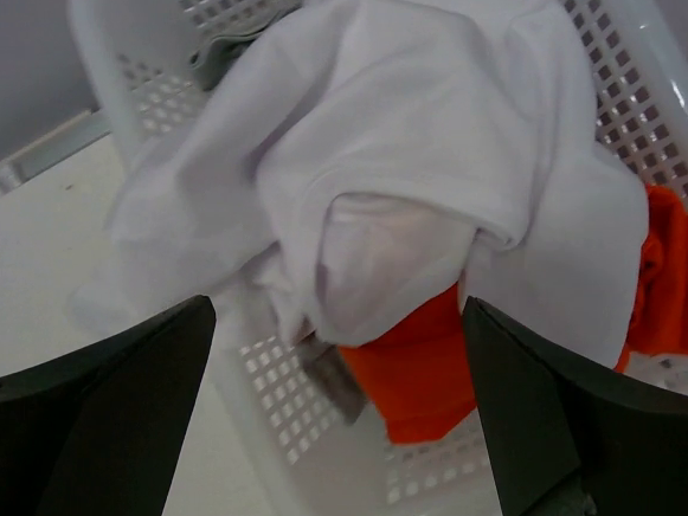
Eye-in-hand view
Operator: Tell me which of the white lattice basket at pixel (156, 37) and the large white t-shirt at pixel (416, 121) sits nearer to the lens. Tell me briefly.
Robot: the large white t-shirt
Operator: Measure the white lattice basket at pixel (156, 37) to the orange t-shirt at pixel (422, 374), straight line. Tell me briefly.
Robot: Roughly 248 millimetres in a straight line.
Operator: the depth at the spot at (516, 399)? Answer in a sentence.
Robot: The depth is 101 millimetres.
